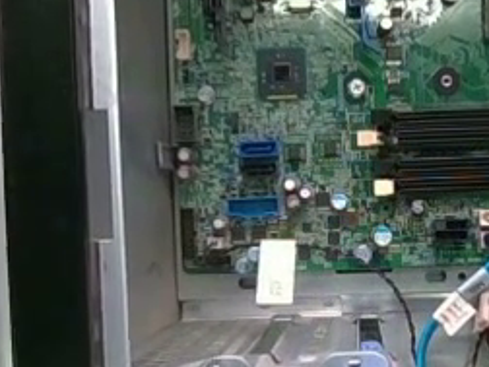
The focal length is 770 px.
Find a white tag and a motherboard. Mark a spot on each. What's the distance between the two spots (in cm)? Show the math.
White tag: pixel (276, 272), depth ≈ 27.8 cm
Motherboard: pixel (414, 80), depth ≈ 33.3 cm
Difference in the image plane ≈ 9.7 cm
Depth difference = 33.3 - 27.8 = 5.5 cm
Distance = √(difference in the image plane² + depth difference²) = √(9.7² + 5.5²) = 11.2 cm
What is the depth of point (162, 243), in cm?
32.0
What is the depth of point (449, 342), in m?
0.343
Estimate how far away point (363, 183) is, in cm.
33.4
